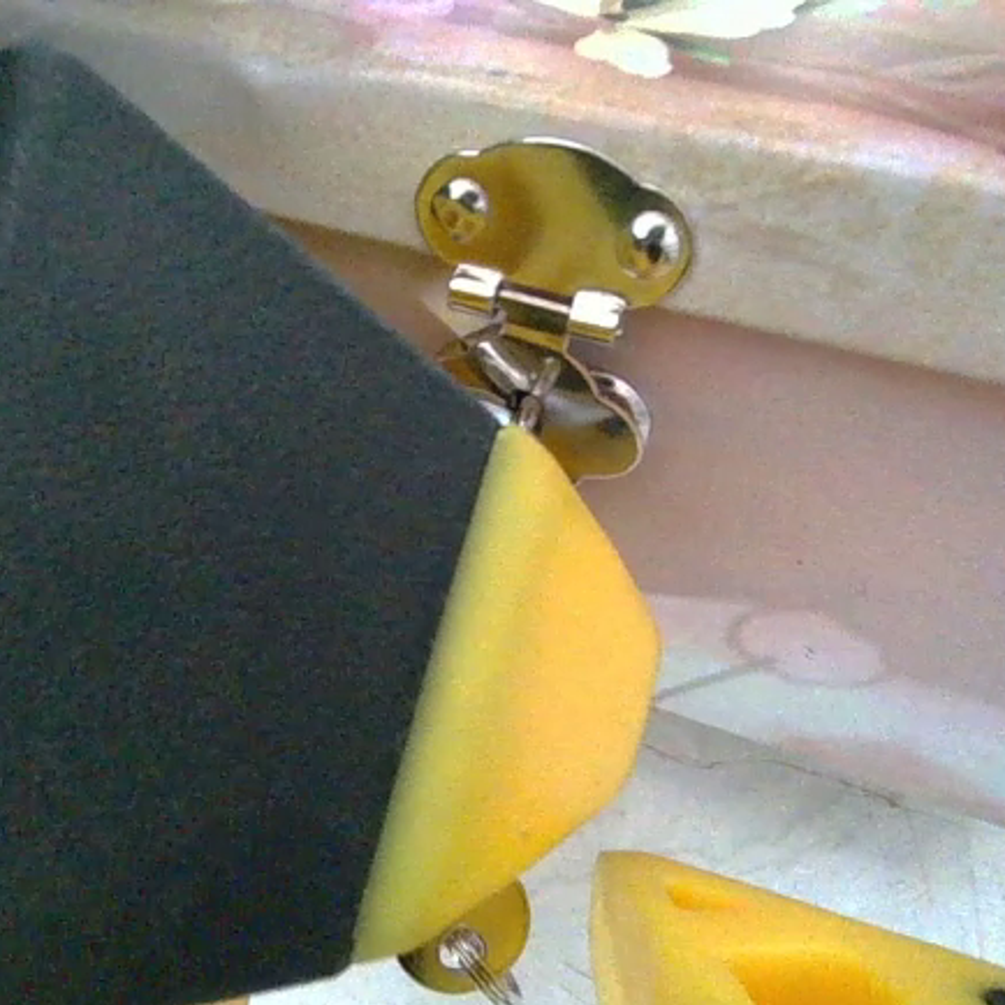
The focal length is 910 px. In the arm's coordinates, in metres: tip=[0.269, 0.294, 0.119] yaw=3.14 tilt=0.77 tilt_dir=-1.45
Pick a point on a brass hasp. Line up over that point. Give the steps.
Brass hasp: at (554, 207)
Spot straight below the gripper: (418, 902)
Gap right in the picture ≈ 0.017 m
Gap up in the picture ≈ 0.056 m
Picture right, in the arm's axes = (cos(yaw), sin(yaw)) = (cos(3.14), sin(3.14)) = (-1.000, 0.002)
Picture up, in the arm's axes = (-sin(yaw), cos(yaw)) = (-0.002, -1.000)
Move = gap right × picture right + gap up × picture up = 0.017 × (-1.000, 0.002) + 0.056 × (-0.002, -1.000) = (-0.017, -0.056) m
Target = tip + move = (0.269, 0.294) + (-0.017, -0.056) = (0.252, 0.238) m
Length of the move = √((-0.017)² + (-0.056)²) = 0.059 m
Lined up already (within 0.02 m)? 0.059 ≥ 0.02, so no
